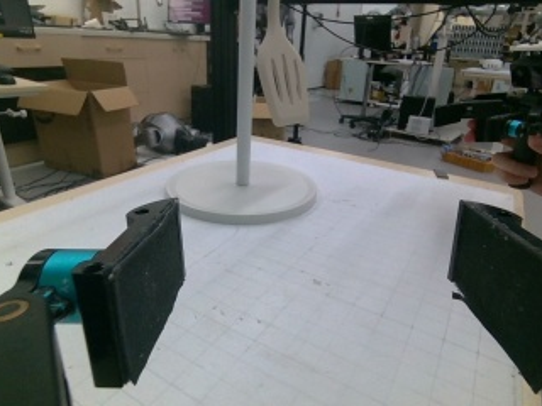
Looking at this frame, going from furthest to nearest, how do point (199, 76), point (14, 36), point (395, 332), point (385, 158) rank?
1. point (199, 76)
2. point (385, 158)
3. point (14, 36)
4. point (395, 332)

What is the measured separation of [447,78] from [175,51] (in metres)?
2.72

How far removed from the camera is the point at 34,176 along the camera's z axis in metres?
2.28

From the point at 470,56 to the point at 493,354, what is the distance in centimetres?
435.4

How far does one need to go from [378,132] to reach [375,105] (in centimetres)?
115.8

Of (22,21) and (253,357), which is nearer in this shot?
(253,357)

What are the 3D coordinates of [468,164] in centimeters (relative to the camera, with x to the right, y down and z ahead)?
(159.9, -30.9, 292.0)

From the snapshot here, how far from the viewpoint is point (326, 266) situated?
0.36 metres

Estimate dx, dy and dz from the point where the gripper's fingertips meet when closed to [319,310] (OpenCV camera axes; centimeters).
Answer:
(2.7, 8.1, 18.8)

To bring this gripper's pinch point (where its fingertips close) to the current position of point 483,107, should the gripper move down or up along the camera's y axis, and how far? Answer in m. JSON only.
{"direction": "up", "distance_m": 0.119}

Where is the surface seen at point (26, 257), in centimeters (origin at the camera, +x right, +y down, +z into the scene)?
(-23.2, 5.2, 35.4)

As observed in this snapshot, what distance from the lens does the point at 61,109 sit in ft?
6.96

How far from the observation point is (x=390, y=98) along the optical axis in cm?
451.0

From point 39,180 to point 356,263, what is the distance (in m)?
2.38

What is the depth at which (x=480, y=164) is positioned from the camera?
285.6cm

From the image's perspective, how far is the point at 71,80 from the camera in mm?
2419

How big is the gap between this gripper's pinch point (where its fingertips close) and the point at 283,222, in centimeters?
33.2

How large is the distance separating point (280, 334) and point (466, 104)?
0.35 meters

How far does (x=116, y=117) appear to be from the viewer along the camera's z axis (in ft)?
7.42

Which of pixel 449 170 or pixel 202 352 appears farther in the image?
pixel 449 170

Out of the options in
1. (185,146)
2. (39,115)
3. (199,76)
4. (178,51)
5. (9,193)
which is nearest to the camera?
(9,193)

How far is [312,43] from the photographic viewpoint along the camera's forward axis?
515.0cm

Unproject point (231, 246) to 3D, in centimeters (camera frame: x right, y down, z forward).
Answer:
(-4.1, 4.5, 38.9)

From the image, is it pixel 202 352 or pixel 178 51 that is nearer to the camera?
pixel 202 352

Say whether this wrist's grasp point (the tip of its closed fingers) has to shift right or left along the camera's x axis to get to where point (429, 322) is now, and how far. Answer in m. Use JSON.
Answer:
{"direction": "right", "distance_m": 0.115}

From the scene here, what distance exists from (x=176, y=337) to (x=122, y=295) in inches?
8.87

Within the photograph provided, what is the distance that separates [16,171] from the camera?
2335 millimetres
